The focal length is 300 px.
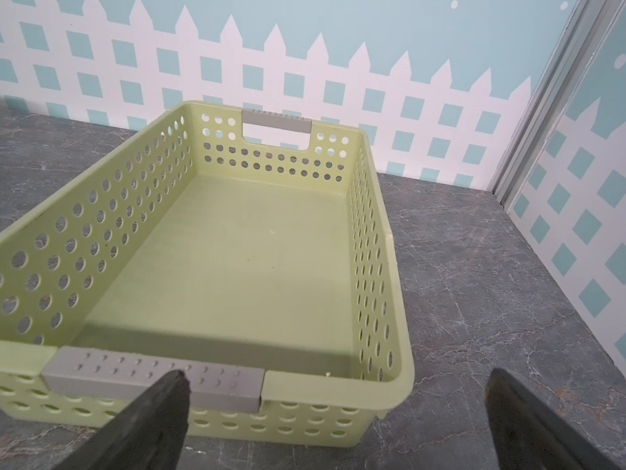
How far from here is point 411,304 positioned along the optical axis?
0.886ft

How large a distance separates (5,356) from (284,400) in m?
0.103

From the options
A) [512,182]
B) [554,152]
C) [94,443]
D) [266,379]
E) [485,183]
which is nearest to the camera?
[94,443]

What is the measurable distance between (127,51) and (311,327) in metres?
0.451

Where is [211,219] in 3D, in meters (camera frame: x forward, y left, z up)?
(0.321, 0.103, 0.016)

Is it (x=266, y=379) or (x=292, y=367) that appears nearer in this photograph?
(x=266, y=379)

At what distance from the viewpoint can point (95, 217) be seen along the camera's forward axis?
223 mm

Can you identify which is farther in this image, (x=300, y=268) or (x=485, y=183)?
(x=485, y=183)

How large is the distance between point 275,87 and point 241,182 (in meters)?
0.162

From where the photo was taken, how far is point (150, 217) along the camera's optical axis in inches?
11.38

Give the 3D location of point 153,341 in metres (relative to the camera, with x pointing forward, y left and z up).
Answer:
(0.218, 0.106, -0.066)

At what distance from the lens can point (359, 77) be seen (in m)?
0.426

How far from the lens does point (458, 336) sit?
0.819 feet

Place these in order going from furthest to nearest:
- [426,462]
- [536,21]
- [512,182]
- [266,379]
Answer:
1. [512,182]
2. [536,21]
3. [426,462]
4. [266,379]

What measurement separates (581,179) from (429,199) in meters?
0.186

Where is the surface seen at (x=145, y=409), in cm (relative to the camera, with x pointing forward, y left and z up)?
(8.3, 4.2, -4.1)

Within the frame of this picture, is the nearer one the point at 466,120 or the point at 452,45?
the point at 452,45

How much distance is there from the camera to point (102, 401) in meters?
0.153

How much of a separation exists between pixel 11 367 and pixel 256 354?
126mm

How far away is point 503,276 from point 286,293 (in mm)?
233

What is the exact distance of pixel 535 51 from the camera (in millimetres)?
382

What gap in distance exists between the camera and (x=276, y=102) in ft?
1.503

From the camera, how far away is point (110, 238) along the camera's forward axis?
0.239 m
